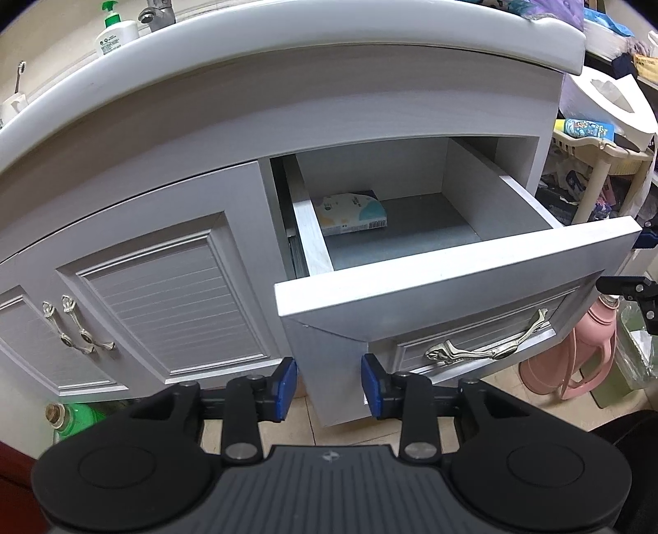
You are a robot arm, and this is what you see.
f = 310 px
Which has the larger distance to the camera, the spot at (x=170, y=331) or the spot at (x=180, y=81)? Reply in plain English.
=> The spot at (x=170, y=331) is further away.
Could you work out the distance between the spot at (x=180, y=81) and the spot at (x=170, y=331) (cm)? Reply in plain English.
=> Looks like 30.4 centimetres.
Is the spot at (x=226, y=143) further away from the camera than the spot at (x=397, y=196)?
=> No.
If I'm looking through this camera, how far away is the spot at (x=237, y=82) (cm)? Reply in plain English.
=> Somewhere near 17.1 centimetres.
what depth is the spot at (x=291, y=506) at
I need it in cm. Reply in plain English.
=> I'd estimate 4.4 centimetres.
